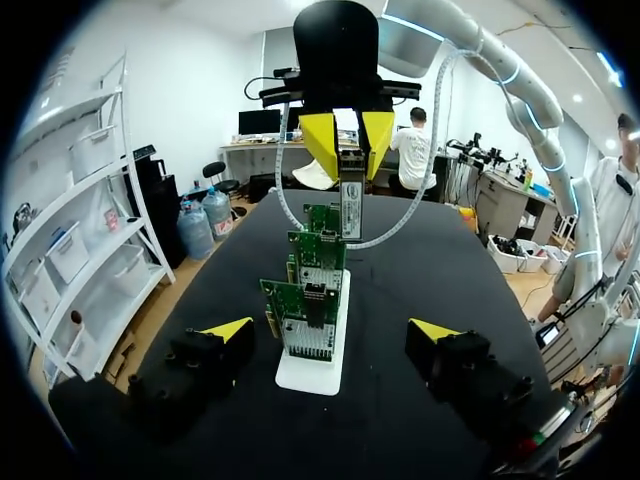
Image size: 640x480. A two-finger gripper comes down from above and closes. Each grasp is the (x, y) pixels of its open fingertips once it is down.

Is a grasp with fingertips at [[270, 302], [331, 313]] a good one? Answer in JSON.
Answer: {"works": false, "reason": "too_narrow"}

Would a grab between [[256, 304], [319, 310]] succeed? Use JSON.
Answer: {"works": false, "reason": "finger_hits_object"}

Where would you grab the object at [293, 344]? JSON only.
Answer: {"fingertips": [[254, 313], [346, 299]]}

